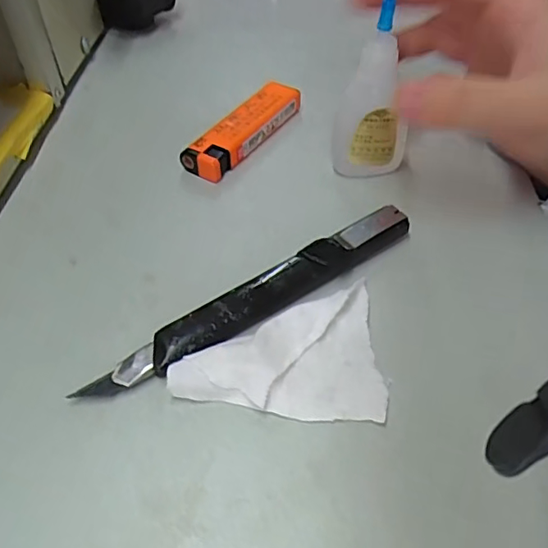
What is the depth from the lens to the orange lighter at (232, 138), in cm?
28.6
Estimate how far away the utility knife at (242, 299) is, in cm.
21.0
